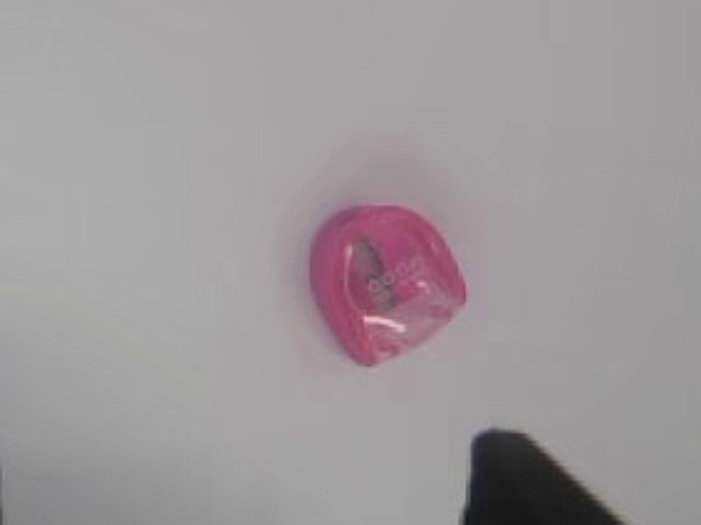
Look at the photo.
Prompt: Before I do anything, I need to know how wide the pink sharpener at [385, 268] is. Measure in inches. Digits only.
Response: 1.5

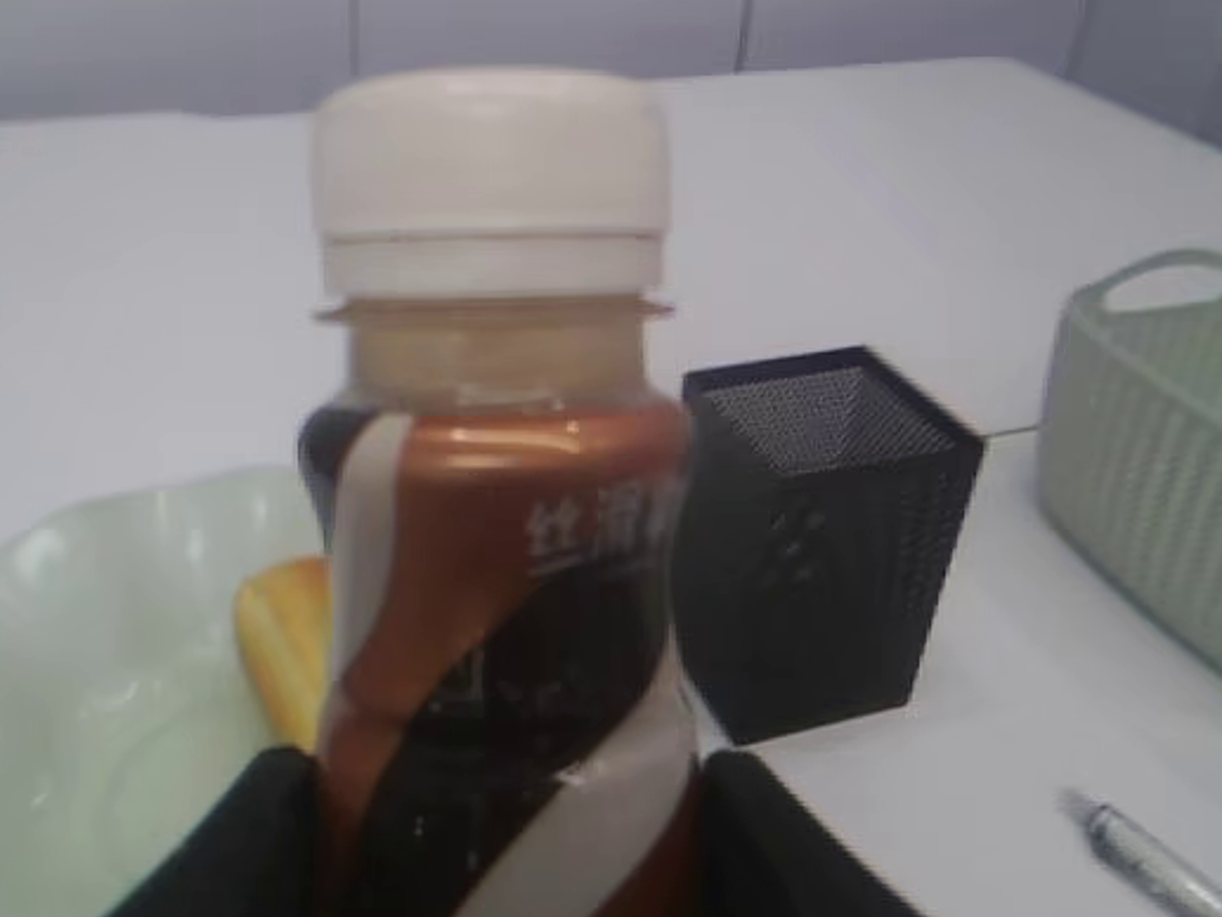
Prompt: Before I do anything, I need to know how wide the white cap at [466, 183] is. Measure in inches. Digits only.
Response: 0.7

